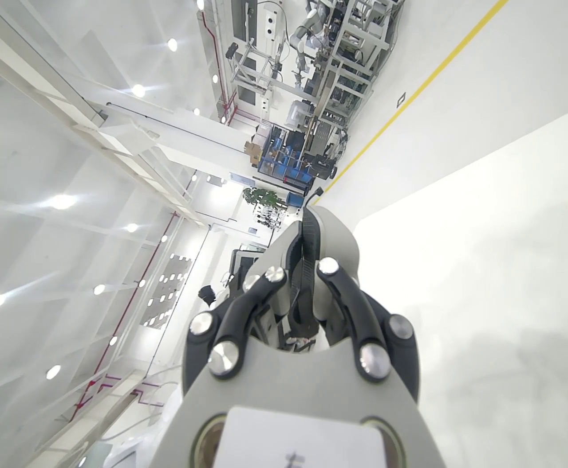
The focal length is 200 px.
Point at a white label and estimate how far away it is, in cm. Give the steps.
Position in the image: (257, 438)
Edges: (221, 437), (381, 437)
Size in pixels = 381 − 221 = 160 px
Real size ≈ 3.6 cm
Distance = focal length × real size / size in pixels = 200 × 3.6 / 160 = 4.5 cm
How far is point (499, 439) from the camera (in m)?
0.18
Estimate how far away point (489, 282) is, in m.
0.24
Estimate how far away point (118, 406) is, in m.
4.99
